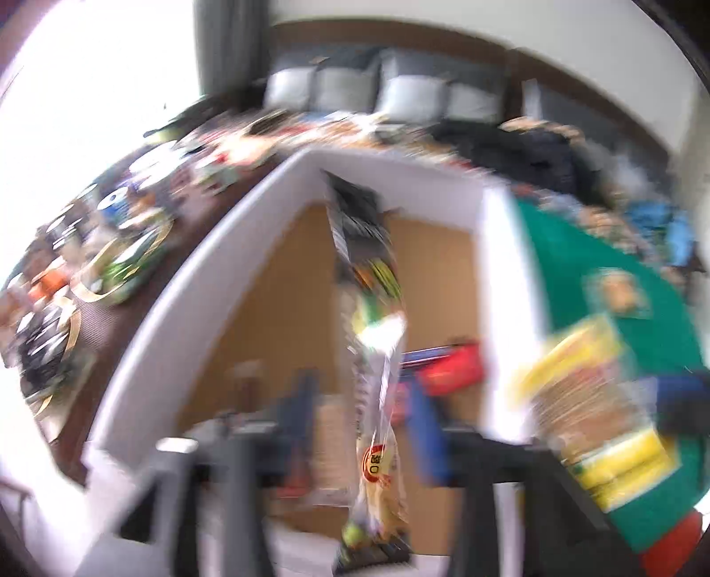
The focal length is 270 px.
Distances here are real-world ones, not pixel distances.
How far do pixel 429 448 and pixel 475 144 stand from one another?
103.7 cm

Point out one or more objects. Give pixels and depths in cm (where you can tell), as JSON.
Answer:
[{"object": "cluttered side table", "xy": [111, 322]}, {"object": "long black snack packet", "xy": [373, 311]}, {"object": "white cardboard box", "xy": [178, 284], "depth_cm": 20.2}, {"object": "bread packet", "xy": [619, 293]}]

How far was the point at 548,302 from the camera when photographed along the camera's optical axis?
13.73 inches

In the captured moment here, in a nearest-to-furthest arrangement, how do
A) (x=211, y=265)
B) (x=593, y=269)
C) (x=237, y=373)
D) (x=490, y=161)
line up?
(x=211, y=265) → (x=237, y=373) → (x=593, y=269) → (x=490, y=161)

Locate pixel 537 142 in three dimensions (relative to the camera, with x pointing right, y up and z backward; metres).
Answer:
(0.702, 0.638, -0.762)

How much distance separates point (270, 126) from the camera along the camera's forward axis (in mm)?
926

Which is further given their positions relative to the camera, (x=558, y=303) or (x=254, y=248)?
(x=558, y=303)

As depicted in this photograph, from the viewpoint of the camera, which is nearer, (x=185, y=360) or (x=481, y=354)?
(x=185, y=360)

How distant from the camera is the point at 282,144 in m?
0.815

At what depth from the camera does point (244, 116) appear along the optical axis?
3.397ft

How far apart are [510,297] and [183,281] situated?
1.038ft

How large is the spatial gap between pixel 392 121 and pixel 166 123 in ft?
3.503

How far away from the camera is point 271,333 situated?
291mm

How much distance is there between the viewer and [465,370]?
0.895 feet

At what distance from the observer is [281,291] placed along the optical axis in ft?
1.072

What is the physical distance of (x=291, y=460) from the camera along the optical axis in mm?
65

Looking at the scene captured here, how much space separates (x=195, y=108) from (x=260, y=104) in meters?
0.385

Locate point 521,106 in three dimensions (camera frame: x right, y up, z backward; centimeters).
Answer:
(79.6, 97.6, -89.5)
